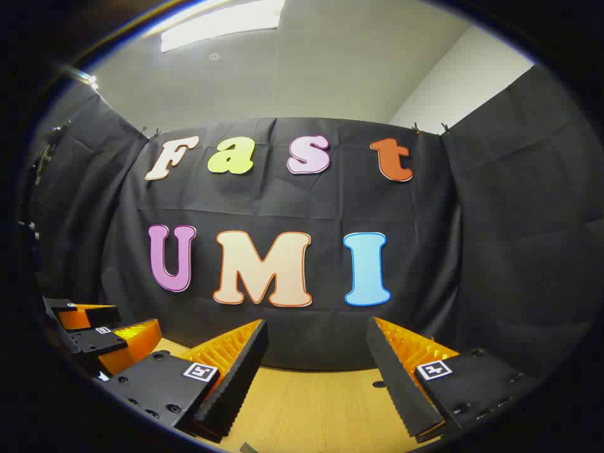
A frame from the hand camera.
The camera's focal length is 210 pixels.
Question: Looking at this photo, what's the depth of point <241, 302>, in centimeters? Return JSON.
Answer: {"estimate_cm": 69.2}

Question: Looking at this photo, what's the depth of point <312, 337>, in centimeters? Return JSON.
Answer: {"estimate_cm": 64.5}

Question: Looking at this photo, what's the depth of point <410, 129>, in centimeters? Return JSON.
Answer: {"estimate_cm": 89.8}

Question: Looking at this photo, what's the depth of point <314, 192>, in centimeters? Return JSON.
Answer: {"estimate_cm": 83.5}

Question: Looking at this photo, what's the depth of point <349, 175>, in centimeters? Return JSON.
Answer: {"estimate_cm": 84.1}

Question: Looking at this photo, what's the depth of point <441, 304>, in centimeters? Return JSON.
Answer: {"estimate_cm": 64.6}

